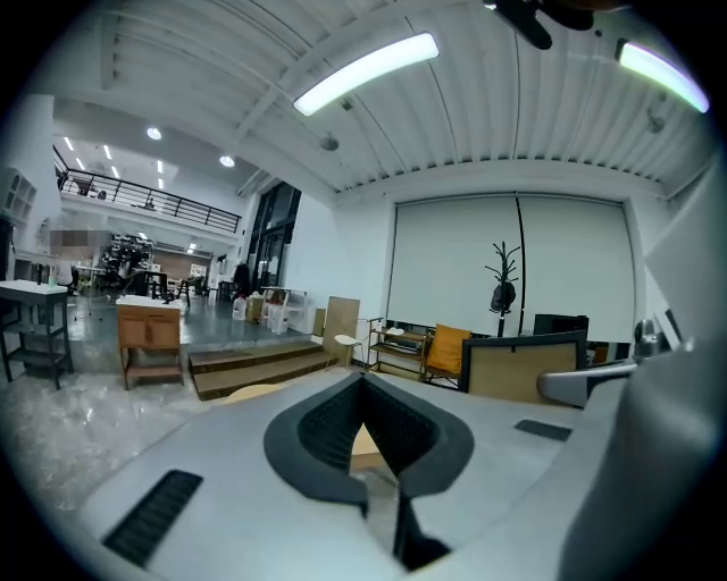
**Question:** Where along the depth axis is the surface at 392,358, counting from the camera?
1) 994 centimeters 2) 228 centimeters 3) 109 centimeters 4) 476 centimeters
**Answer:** 2) 228 centimeters

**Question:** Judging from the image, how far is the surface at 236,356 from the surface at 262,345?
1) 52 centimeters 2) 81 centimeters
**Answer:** 1) 52 centimeters

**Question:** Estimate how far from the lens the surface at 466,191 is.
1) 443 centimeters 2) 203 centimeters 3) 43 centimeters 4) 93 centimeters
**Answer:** 2) 203 centimeters

